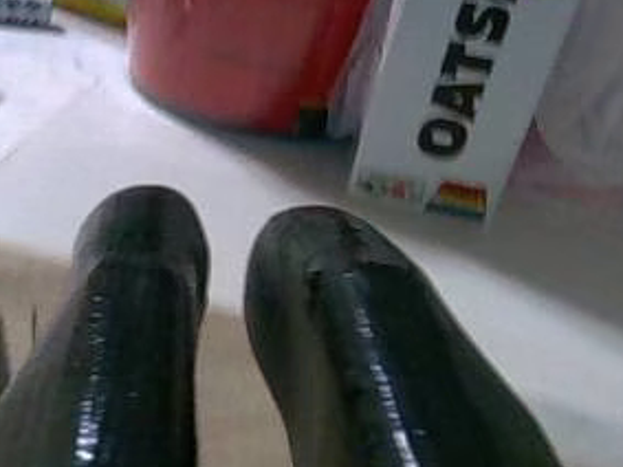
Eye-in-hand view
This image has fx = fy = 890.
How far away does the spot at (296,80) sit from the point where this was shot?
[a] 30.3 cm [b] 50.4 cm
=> [a]
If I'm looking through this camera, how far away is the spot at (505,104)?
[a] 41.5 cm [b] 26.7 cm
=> [b]
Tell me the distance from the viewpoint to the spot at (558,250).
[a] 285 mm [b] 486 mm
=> [a]
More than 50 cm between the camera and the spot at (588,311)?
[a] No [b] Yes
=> [a]
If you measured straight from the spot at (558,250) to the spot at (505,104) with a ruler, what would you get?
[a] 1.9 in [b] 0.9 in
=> [a]
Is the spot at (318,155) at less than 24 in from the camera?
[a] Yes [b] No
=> [a]
